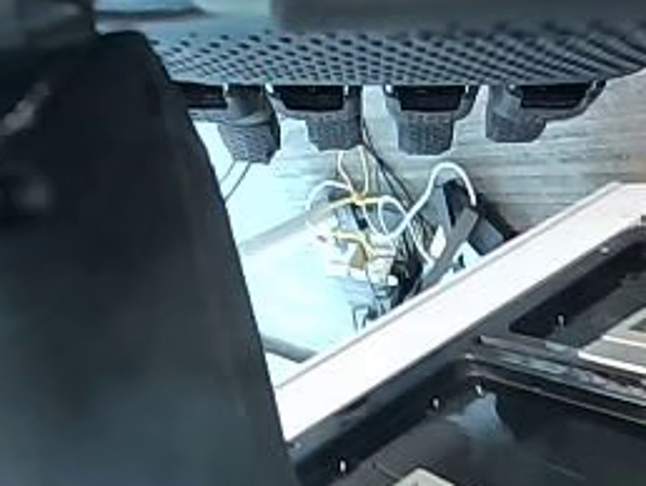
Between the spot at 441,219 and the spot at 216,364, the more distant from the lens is the spot at 441,219.
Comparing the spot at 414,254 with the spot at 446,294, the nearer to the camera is the spot at 446,294.
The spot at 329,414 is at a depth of 0.640 m.
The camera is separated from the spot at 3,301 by 0.053 m.
